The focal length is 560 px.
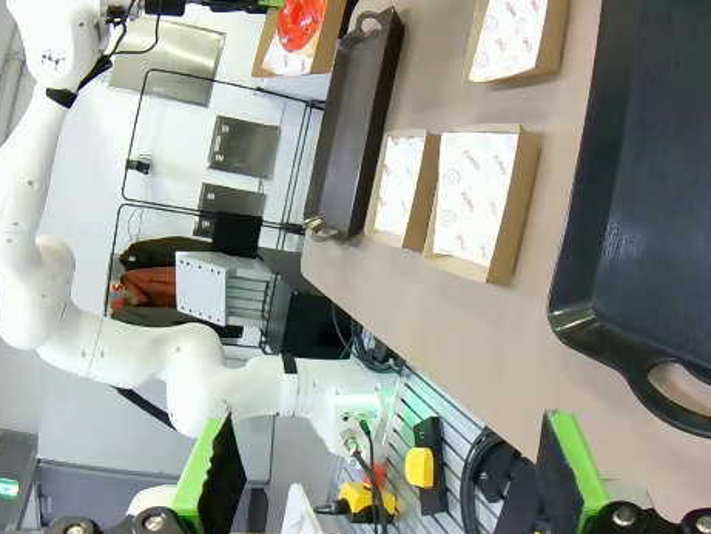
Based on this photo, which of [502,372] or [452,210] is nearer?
[502,372]

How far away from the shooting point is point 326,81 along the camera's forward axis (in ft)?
14.333

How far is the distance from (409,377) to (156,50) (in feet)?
12.600

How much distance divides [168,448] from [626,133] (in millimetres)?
4658

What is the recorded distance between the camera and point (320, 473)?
11.328 feet

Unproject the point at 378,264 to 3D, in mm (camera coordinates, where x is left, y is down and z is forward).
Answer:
(-32, -3, 779)

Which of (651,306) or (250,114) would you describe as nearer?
(651,306)

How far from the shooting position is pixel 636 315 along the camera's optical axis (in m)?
0.346

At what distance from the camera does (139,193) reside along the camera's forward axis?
4100 millimetres

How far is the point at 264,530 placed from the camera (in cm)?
448.1

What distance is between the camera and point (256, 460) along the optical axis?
14.744ft

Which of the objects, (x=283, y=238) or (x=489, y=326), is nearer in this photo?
(x=489, y=326)

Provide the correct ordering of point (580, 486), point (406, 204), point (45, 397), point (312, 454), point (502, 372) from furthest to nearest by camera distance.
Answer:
point (45, 397), point (312, 454), point (406, 204), point (502, 372), point (580, 486)

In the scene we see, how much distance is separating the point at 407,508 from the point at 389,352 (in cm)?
28.2

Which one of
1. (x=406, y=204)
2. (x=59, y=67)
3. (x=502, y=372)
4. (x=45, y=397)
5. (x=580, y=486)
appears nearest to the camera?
(x=580, y=486)

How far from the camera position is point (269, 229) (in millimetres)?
4477

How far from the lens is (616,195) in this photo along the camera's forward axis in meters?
0.378

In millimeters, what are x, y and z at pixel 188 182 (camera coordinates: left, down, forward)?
(1304, -657, 4223)

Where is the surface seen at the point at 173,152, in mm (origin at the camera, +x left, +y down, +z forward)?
(1413, -889, 4132)

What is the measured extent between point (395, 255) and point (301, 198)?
3888mm

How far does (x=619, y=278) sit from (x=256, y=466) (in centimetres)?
458.7

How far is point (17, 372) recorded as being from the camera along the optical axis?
12.607 ft

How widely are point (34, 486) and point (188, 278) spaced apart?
2.817 m
